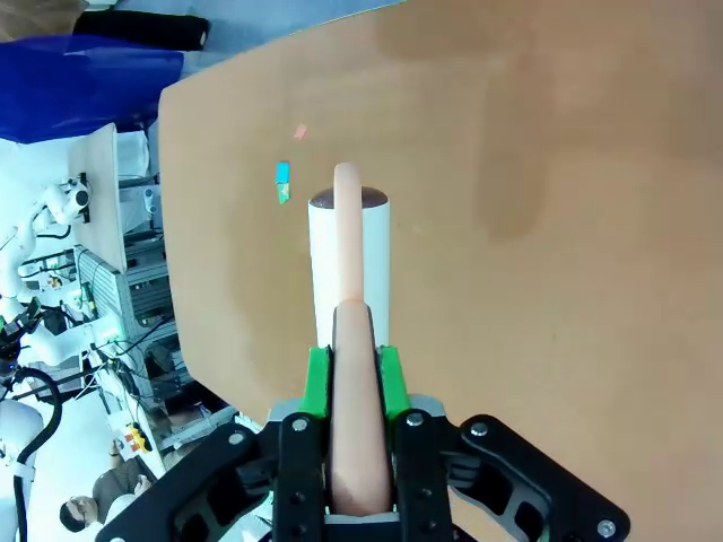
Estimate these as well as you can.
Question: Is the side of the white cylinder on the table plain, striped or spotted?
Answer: Plain, with no pattern

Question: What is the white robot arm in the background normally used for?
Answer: It is normally used for picking up, moving and handling objects automatically.

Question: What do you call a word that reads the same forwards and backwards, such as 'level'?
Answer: A word that reads the same forwards and backwards is called a palindrome.

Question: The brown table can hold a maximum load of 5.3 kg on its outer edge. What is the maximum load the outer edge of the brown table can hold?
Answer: The outer edge of the brown table can hold a maximum load of 5.3 kg.

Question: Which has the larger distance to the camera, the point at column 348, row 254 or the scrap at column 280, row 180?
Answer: The scrap

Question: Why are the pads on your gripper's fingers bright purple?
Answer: The pads on my gripper's fingers are actually green, not purple.

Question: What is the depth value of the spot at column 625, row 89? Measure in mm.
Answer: Approx. 233 mm

